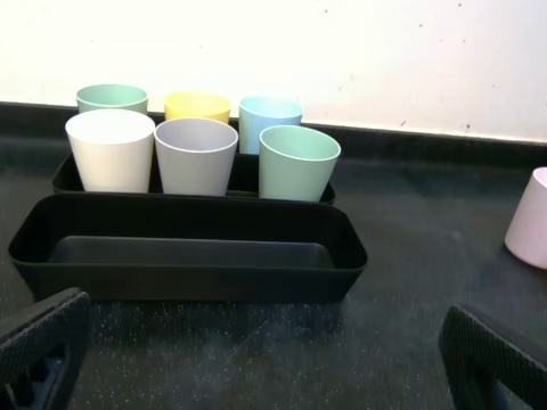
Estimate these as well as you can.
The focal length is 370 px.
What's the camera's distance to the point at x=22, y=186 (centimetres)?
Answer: Roughly 36.9 centimetres.
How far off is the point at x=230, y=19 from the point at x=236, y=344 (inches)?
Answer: Roughly 13.6 inches.
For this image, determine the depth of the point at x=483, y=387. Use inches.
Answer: The depth is 3.0 inches.
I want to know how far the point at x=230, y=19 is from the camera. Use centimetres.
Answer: About 41.5 centimetres from the camera.
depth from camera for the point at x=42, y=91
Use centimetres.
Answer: I'd say 43.2 centimetres.
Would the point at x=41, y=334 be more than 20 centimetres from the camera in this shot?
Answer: no
